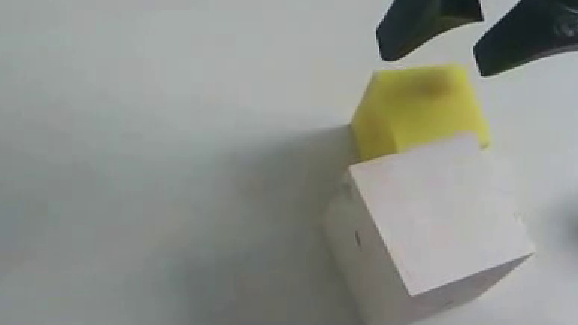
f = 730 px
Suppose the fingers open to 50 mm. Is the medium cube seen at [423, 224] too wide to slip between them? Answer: Yep.
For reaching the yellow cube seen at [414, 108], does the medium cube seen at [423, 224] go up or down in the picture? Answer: up
